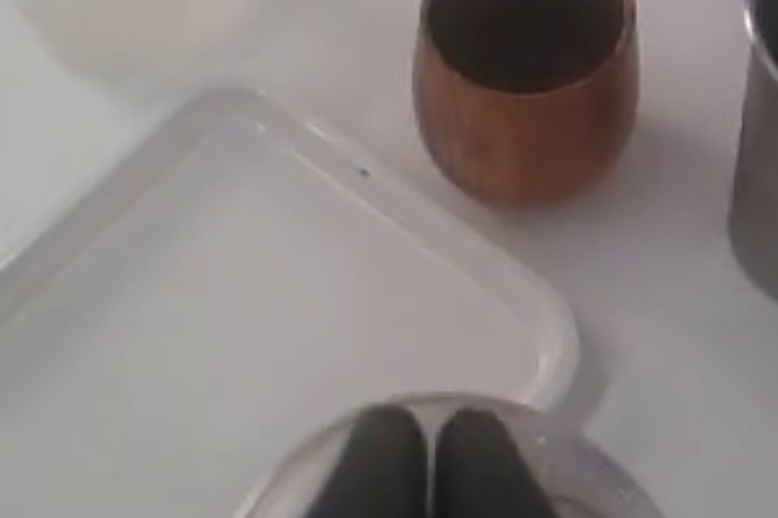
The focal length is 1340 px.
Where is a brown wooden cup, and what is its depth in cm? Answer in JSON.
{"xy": [526, 55], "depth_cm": 44.5}
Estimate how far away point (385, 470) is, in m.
0.108
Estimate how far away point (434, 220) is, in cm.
44.3
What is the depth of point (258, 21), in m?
0.505
